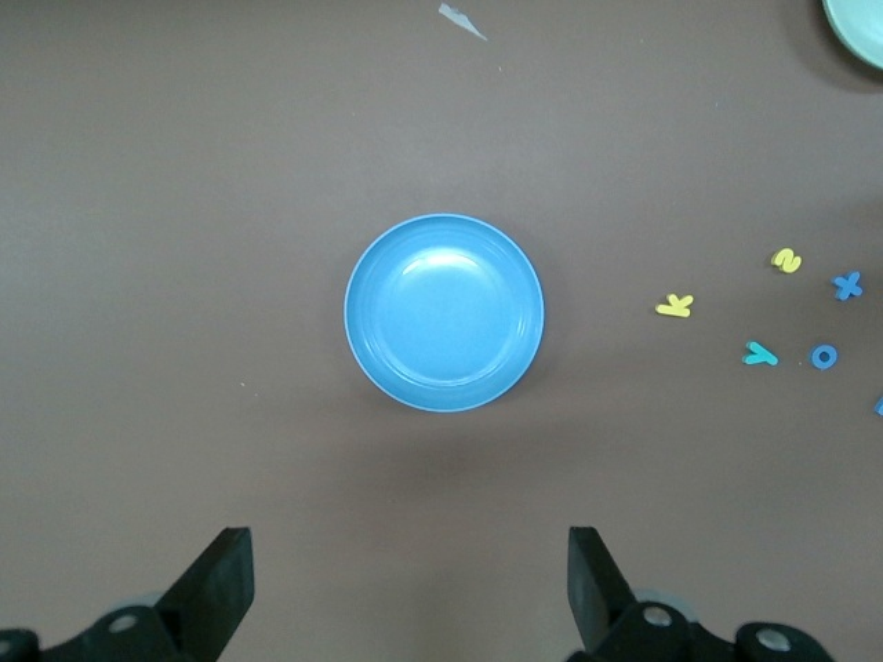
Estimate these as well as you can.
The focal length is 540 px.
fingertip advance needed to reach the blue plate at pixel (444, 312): 38.7 cm
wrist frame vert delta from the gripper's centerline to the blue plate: up by 5.3 cm
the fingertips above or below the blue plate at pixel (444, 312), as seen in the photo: below
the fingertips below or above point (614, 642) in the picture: above
